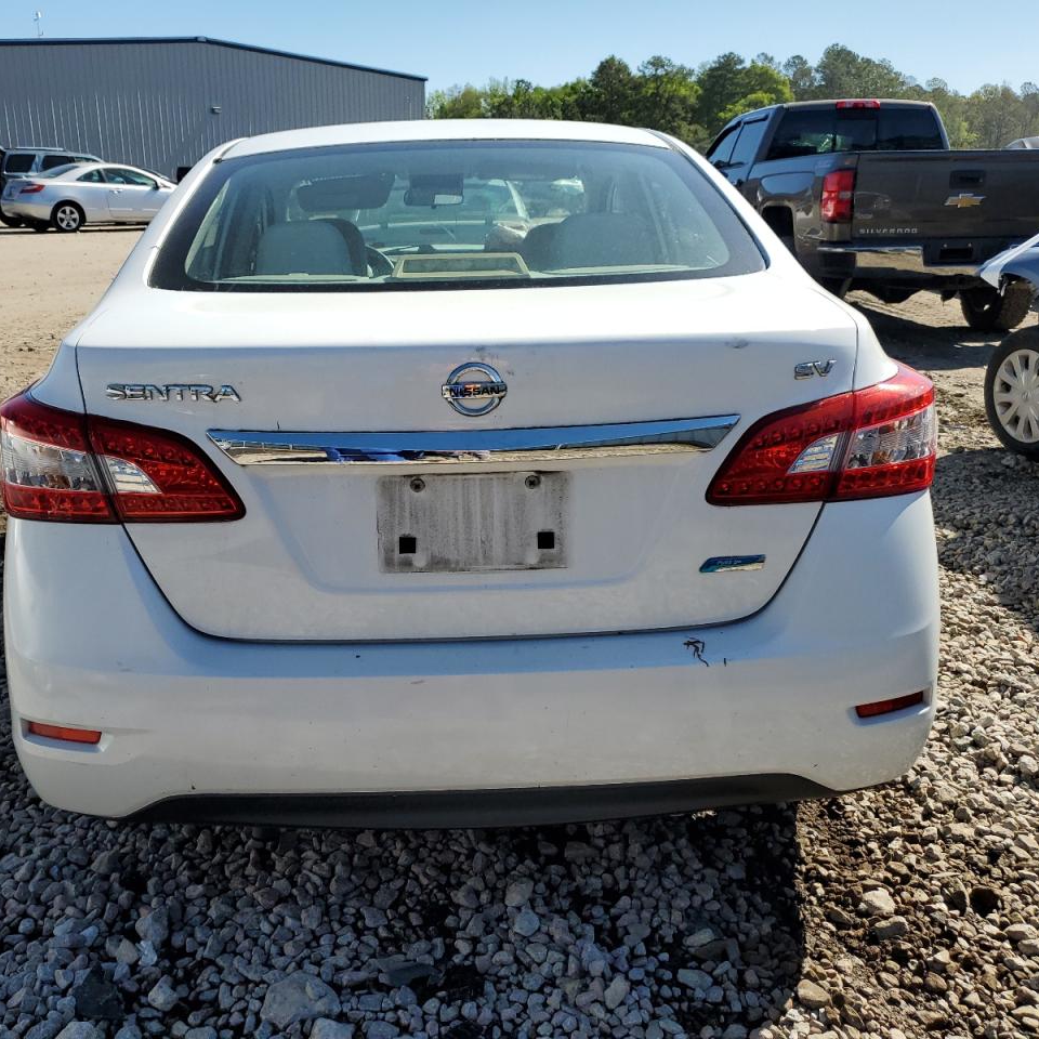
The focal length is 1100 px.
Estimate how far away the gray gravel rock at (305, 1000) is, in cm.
217.4
